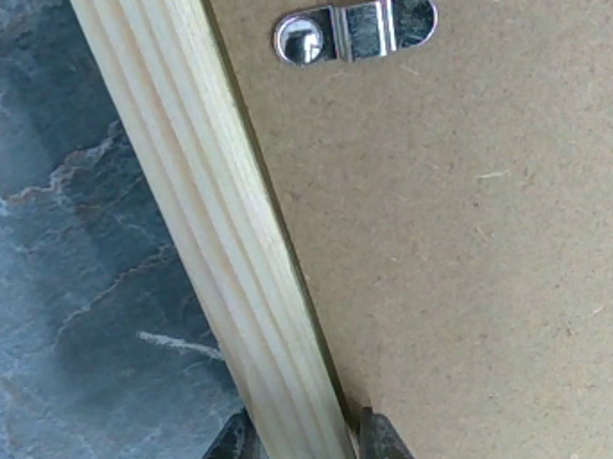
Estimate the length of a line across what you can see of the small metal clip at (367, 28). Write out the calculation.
Actual size ~ 2.6 cm
Edges: (275, 44), (436, 17)
Size in pixels = sqrt((436 - 275)**2 + (44 - 17)**2) = 163 px
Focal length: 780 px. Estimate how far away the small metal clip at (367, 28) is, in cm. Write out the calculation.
Distance from the camera = focal length * actual size / size in pixels = 780 * 2.6 / 163 = 12.4 cm
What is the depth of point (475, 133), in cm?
13.4
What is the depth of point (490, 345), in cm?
15.8
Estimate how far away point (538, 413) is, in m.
0.169
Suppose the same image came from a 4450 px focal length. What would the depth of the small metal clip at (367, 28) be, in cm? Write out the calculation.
Distance from the camera = focal length * actual size / size in pixels = 4450 * 2.6 / 163 = 71.0 cm
